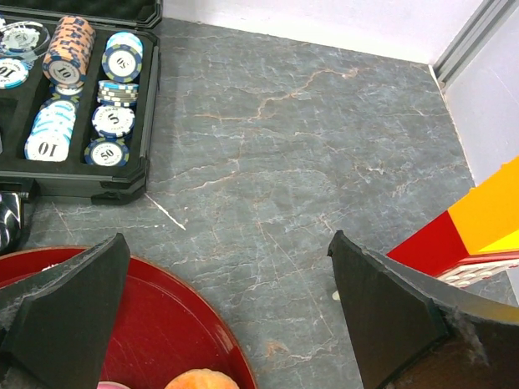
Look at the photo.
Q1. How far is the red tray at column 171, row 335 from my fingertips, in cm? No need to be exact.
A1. Approximately 18cm

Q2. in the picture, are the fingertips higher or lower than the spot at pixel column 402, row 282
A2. Higher

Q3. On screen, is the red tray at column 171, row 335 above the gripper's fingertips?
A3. No

